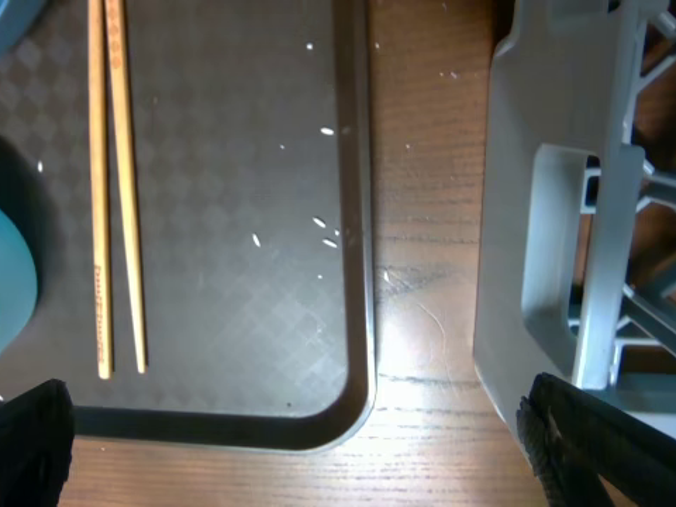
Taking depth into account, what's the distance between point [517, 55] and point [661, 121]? about 77 mm
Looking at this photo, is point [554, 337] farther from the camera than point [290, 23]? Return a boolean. false
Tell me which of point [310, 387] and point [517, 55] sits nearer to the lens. point [517, 55]
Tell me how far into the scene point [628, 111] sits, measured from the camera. about 113 mm
